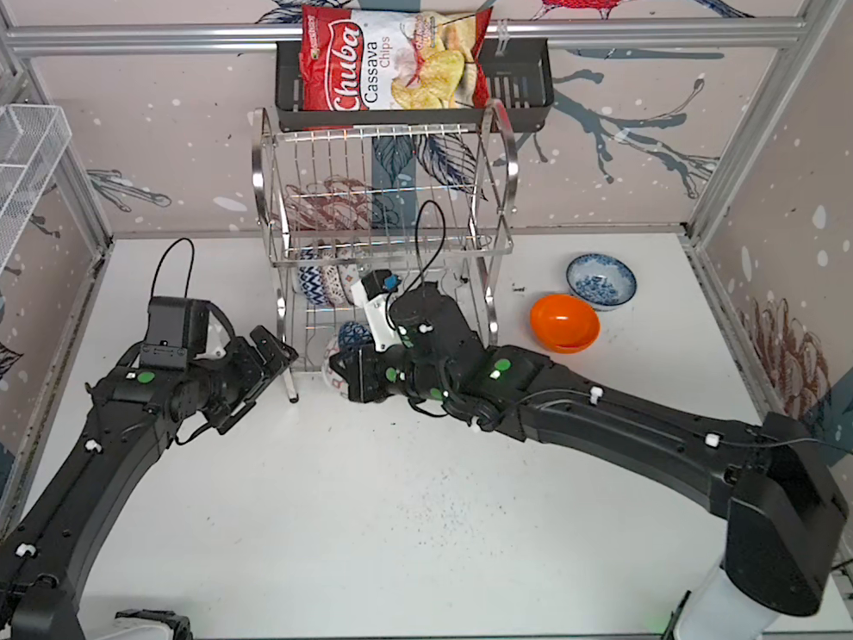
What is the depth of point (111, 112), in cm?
109.2
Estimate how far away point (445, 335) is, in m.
0.606
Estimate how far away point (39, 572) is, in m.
0.424
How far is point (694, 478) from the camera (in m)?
0.483
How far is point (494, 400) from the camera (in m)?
0.584
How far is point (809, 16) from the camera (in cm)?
93.8
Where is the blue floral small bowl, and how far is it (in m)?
(604, 280), 1.145 m
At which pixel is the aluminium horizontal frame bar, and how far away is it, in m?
(502, 31), 0.937 m
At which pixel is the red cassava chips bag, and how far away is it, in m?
(351, 61), 0.908 m
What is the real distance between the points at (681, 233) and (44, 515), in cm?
122.7
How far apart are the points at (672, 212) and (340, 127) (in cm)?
74.6
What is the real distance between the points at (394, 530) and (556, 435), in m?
0.388
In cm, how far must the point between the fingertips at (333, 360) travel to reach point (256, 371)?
10.6
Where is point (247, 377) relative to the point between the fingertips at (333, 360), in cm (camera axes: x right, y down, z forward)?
-9.8, 1.4, -5.7
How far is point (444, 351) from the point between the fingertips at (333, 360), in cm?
22.1
